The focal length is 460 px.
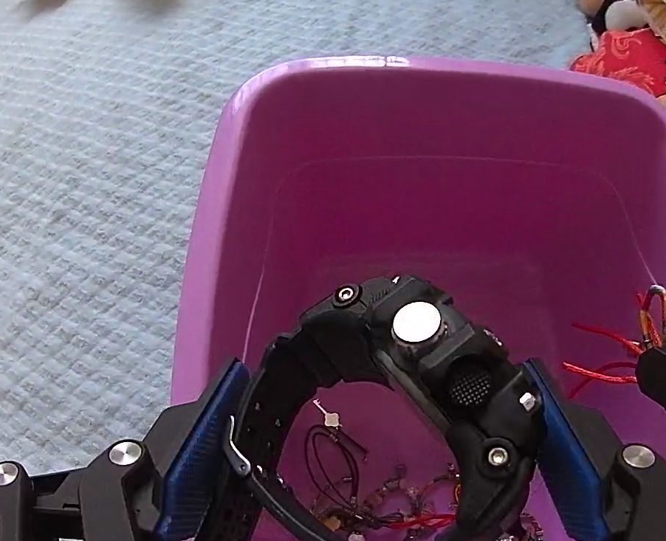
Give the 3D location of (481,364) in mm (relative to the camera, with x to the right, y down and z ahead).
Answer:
(26, 17, 76)

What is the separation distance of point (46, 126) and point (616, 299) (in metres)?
0.571

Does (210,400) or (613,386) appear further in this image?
(613,386)

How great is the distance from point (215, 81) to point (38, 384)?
341mm

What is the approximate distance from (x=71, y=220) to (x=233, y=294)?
0.945ft

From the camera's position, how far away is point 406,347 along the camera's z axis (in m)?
0.080

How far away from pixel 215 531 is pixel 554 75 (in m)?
0.246

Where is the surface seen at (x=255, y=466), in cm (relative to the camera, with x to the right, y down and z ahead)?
(-1.8, 4.3, 9.3)

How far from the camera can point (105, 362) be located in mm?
333

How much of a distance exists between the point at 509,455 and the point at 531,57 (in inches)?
20.43

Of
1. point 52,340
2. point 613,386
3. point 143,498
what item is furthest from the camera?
point 52,340

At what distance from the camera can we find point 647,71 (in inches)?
9.69

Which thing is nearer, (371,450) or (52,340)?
(371,450)

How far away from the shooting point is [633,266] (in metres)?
0.239

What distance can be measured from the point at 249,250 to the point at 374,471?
195 millimetres

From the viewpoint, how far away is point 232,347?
18.5 cm

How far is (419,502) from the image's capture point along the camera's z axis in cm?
29.6

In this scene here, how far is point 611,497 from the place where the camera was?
59 millimetres

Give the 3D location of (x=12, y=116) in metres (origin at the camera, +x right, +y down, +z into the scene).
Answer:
(-0.398, -0.176, 0.427)

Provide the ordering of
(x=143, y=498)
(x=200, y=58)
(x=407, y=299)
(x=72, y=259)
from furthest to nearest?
(x=200, y=58) > (x=72, y=259) > (x=407, y=299) > (x=143, y=498)

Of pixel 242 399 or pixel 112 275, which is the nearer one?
pixel 242 399

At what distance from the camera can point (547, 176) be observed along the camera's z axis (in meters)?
0.266

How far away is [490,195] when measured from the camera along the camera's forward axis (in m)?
0.290
